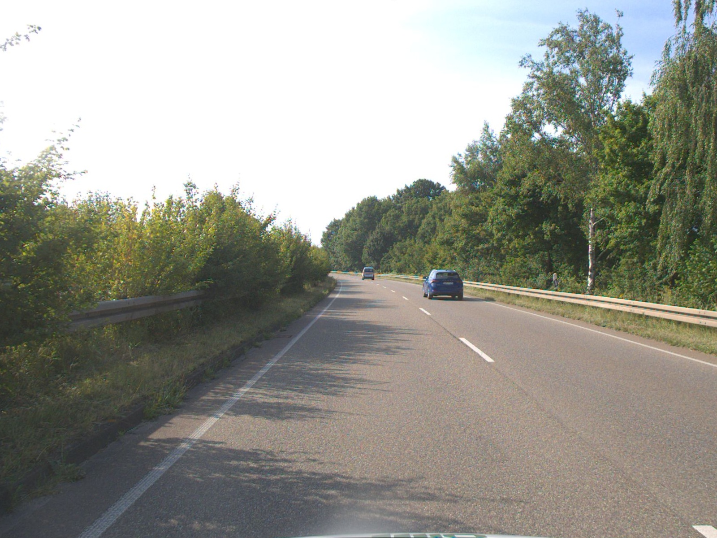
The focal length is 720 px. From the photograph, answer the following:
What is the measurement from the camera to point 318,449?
6.19 m

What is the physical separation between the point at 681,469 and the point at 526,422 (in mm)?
1913

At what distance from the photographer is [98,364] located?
345 inches

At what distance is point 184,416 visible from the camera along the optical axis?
7607 mm

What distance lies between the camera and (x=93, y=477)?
544 centimetres

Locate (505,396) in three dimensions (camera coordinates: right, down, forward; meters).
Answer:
(1.78, 1.48, 8.71)

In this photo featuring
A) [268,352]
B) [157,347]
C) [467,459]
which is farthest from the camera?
[268,352]

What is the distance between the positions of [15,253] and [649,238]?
23.4 meters

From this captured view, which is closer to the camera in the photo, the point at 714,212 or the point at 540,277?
the point at 714,212

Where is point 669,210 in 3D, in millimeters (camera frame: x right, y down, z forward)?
(9849, -1762, 22483)

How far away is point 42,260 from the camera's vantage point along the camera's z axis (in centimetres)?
569

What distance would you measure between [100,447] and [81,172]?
8.84 feet

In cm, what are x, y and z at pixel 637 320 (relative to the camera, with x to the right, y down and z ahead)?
(715, 125, 1830)

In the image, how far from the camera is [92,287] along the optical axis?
21.3ft

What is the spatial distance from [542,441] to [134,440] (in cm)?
367

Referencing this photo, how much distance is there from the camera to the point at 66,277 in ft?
20.3

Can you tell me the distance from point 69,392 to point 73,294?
1723 millimetres

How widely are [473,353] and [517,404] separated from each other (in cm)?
493

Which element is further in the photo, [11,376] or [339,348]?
[339,348]

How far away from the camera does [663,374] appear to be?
1059 cm

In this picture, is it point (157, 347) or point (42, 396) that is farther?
point (157, 347)

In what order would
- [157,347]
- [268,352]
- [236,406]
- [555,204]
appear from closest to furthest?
[236,406]
[157,347]
[268,352]
[555,204]

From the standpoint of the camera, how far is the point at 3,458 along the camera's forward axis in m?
5.17
